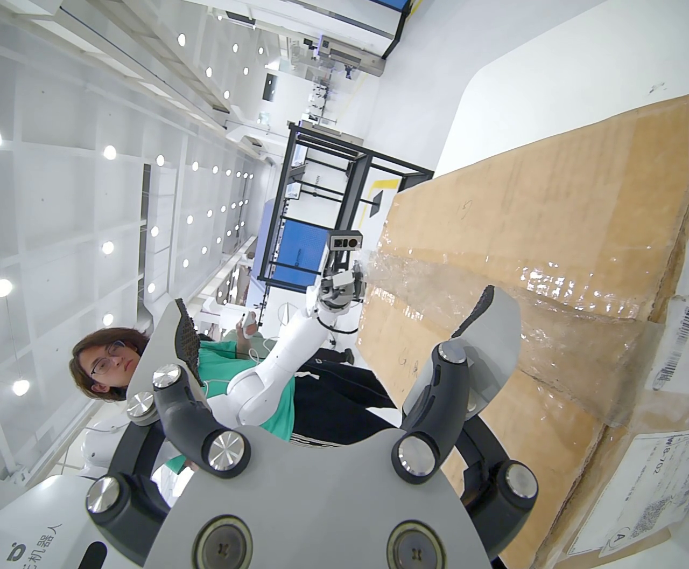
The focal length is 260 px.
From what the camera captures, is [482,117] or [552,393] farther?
[482,117]

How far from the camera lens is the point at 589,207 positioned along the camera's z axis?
0.396ft

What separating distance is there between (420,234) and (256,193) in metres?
6.473

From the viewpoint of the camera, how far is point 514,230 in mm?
166

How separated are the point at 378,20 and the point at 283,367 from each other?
4631 mm

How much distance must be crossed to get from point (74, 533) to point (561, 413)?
509mm

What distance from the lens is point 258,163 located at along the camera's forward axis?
6.091 metres

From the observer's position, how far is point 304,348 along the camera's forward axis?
23.44 inches

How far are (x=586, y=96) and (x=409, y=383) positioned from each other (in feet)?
1.268

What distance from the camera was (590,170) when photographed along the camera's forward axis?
0.122 meters

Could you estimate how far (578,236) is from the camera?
0.408ft

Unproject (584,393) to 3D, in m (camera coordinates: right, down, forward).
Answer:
(0.122, 0.058, 0.111)

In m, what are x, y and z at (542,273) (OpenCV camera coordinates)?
(0.124, 0.001, 0.143)

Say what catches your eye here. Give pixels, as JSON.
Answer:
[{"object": "white label", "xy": [636, 496]}, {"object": "clear tape", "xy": [539, 308]}]

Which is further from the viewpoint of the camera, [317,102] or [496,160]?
[317,102]

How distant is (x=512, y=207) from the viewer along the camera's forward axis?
0.559ft

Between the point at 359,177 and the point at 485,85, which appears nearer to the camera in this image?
the point at 485,85

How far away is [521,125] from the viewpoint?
0.366 m
